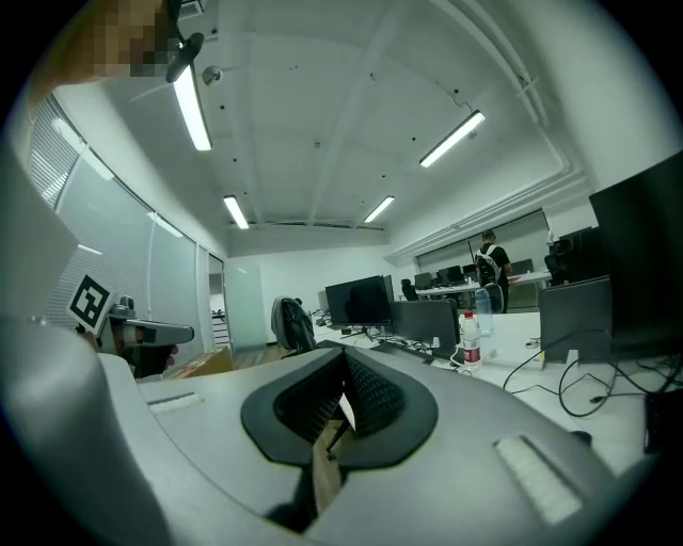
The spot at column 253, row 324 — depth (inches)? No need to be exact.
140 inches

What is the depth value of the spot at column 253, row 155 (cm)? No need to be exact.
218 centimeters

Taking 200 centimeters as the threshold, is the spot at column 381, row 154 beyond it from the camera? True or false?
True

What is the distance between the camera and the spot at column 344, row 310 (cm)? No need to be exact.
134 centimeters

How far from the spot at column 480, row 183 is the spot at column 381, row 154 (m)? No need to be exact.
2.11 meters

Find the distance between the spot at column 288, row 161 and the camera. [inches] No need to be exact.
98 inches

